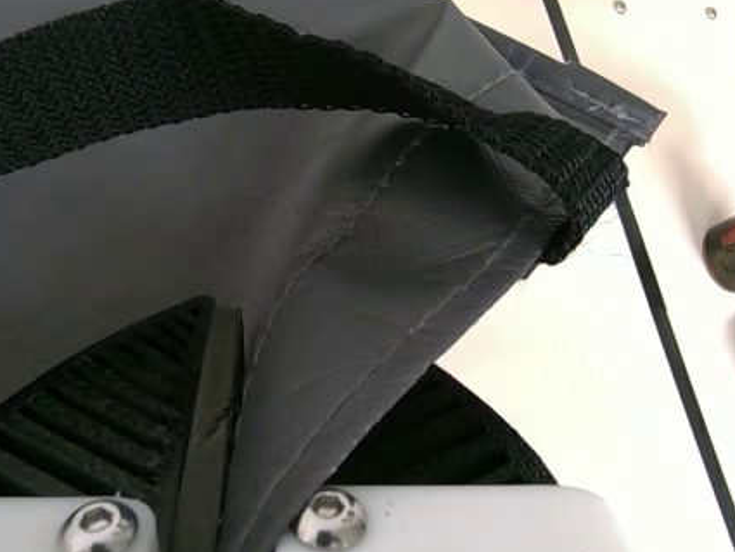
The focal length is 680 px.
camera depth of pixel <543, 362> (meters): 0.478
pixel <728, 282> depth estimate (meters): 0.586
pixel <633, 350> depth (from camera) (meters): 0.524
pixel <549, 345> depth from viewpoint (meters): 0.484
dist pixel <666, 225> to pixel <549, 345> (meters): 0.177
camera depth of pixel <666, 225> (meters): 0.579
pixel <633, 350> to pixel <606, 345> dist (meters): 0.028
pixel <618, 452> distance to camera (meters): 0.490
